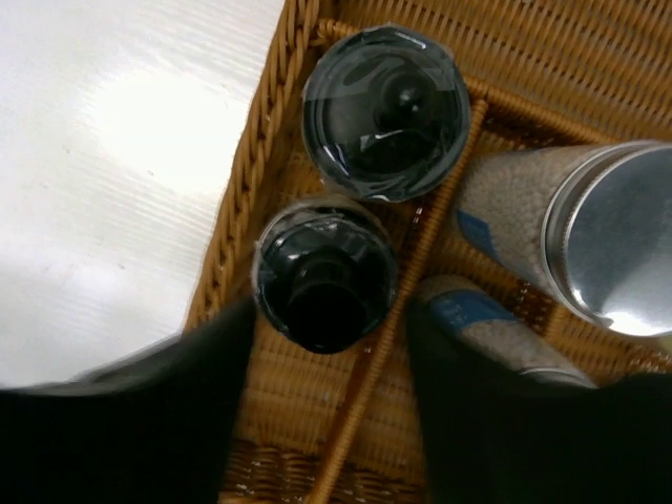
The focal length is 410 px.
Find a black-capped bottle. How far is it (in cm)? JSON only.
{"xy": [326, 259], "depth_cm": 14.1}
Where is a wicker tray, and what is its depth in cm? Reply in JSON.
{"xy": [561, 72], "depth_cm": 25.0}
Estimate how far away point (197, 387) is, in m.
0.092
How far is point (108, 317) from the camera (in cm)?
27.8
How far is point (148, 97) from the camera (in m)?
0.254
